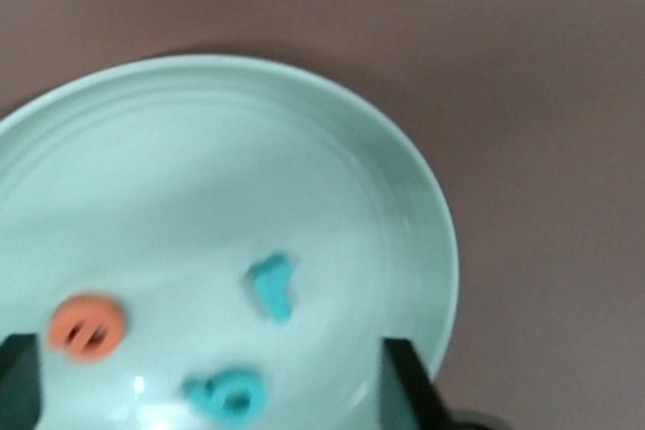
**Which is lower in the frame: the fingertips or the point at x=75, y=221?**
the fingertips

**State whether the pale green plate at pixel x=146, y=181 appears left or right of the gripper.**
left

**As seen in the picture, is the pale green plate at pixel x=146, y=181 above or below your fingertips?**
above

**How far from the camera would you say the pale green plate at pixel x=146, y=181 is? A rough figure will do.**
9 inches

